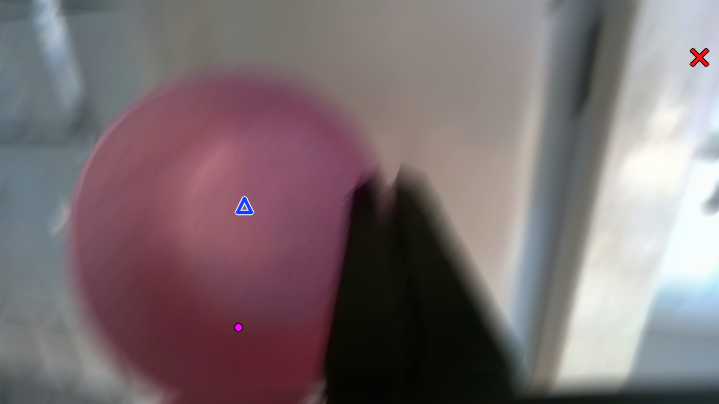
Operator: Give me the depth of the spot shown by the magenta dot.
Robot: ~16.7 cm
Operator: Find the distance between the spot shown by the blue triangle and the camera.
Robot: ~18.0 cm
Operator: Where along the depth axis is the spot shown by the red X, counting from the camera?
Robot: ~15.7 cm
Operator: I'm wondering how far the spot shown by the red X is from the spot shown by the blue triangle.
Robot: ~21.6 cm
